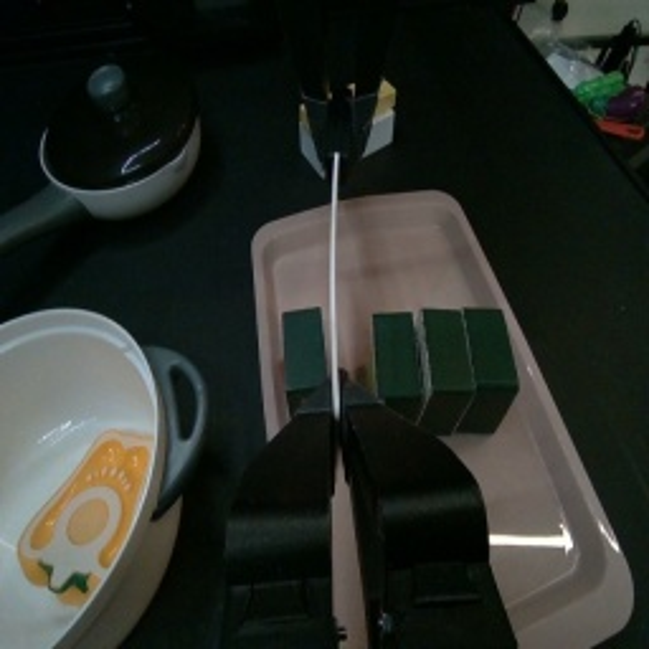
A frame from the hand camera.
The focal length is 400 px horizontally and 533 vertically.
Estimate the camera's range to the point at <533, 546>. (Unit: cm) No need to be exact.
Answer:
I'd estimate 20 centimeters.
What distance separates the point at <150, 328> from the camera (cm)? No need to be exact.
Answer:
It's 27 centimeters away.
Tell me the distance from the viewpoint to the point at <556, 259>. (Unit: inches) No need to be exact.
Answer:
It's about 11 inches away.
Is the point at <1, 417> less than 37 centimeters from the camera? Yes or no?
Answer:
Yes.
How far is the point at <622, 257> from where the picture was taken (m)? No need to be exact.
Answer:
It's roughly 0.29 meters from the lens.
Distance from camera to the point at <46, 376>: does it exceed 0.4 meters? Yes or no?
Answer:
No.
